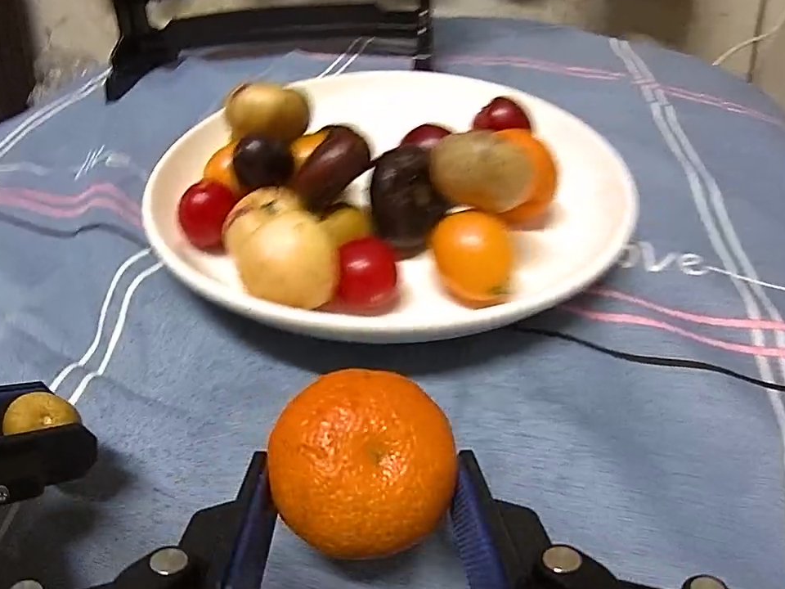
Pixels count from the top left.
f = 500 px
[request] For a two-finger grasp, how wide is the mandarin @ (362, 447)?
[reply] 0.041 m
[request] So how far away from us is the white plate @ (594, 215) in this picture?
[reply] 0.227 m
[request] Depth of the mandarin @ (362, 447) from the viewer?
[reply] 0.102 m
